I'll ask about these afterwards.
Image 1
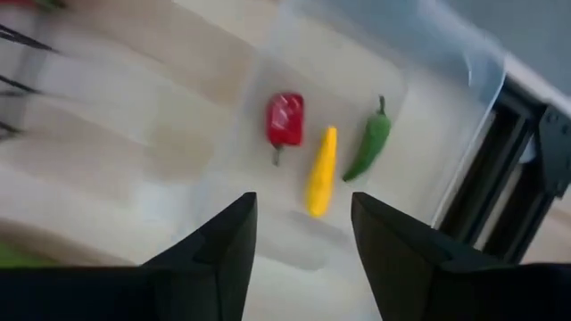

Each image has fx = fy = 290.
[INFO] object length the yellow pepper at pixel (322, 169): 6.5 centimeters
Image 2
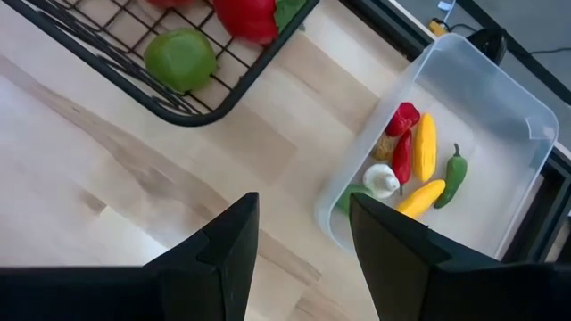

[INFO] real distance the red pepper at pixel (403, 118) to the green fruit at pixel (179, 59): 18.9 centimeters
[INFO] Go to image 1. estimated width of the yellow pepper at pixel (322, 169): 1.6 centimeters
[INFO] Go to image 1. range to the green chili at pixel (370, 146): 20.6 centimeters
